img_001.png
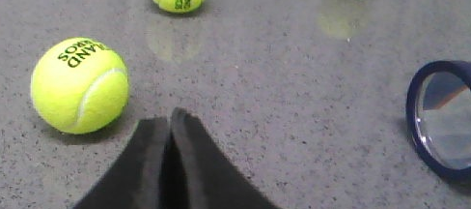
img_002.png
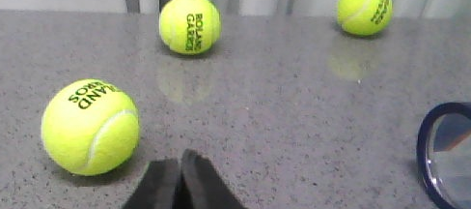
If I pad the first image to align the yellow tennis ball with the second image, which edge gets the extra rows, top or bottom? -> top
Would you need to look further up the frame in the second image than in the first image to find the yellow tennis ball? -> no
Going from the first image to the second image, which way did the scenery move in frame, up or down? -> down
